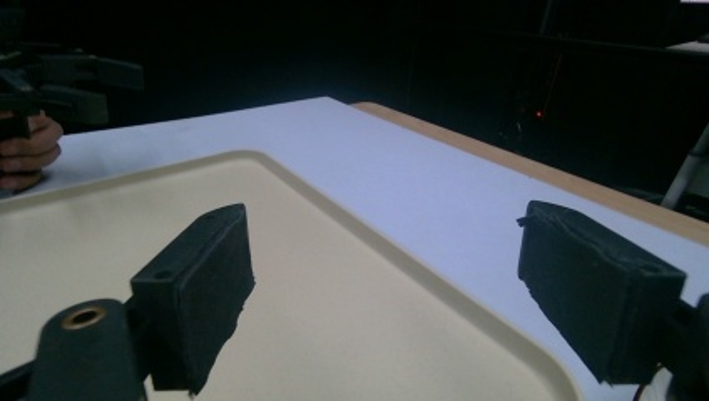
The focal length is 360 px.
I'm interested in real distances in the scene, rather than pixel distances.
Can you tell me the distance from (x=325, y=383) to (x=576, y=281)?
0.144 m

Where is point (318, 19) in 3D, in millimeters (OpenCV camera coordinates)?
(-102, -523, 1046)

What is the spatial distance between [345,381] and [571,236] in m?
0.144

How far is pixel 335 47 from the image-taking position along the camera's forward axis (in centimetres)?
113.4

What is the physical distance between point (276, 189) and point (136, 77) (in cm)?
18.0

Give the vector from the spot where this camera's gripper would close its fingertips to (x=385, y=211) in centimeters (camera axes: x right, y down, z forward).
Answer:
(2.0, 0.4, 22.2)

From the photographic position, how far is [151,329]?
0.063 meters

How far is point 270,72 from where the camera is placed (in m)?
0.991

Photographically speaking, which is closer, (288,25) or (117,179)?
(117,179)

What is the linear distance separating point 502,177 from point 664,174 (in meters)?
1.612

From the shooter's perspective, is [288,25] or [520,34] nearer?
[288,25]

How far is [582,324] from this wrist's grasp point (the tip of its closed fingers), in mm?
57

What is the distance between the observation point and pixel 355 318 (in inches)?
8.68

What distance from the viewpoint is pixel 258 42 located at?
3.056ft

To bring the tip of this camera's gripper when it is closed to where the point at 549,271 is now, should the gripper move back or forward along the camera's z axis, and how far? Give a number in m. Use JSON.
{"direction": "back", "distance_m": 0.027}

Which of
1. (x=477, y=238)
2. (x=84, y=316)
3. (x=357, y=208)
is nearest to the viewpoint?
(x=84, y=316)

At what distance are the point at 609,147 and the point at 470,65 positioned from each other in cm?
72.4

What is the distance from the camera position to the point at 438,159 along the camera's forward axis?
44.0 cm

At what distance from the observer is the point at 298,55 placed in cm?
104.0

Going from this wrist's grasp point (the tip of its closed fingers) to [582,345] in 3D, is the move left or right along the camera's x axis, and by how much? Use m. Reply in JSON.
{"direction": "right", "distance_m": 0.039}

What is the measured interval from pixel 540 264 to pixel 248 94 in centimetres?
97.9

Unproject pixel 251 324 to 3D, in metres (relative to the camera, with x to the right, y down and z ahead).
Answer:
(-0.060, 0.073, 0.213)

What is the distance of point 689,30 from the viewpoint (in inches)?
47.38

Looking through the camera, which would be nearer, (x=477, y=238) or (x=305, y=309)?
(x=305, y=309)

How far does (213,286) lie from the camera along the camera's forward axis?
0.242 feet

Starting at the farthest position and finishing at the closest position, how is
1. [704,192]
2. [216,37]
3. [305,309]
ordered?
1. [704,192]
2. [216,37]
3. [305,309]

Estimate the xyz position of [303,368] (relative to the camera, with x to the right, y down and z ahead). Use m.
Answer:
(-0.026, 0.088, 0.190)
